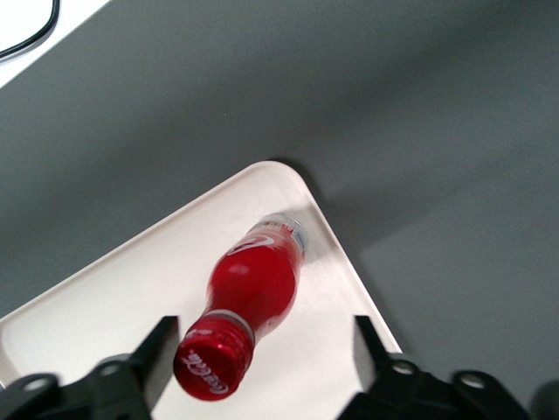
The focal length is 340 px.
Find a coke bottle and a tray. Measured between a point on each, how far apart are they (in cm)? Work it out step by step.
Coke bottle: at (253, 293), depth ≈ 16.2 cm
Tray: at (114, 298), depth ≈ 32.0 cm
Offset across the image ≈ 15.4 cm
Depth offset = 32.0 - 16.2 = 15.8 cm
Total distance = √(offset across the image² + depth offset²) = √(15.4² + 15.8²) = 22.1 cm
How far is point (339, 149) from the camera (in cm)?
28.1
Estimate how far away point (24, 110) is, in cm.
30.1
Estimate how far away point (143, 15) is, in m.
0.279
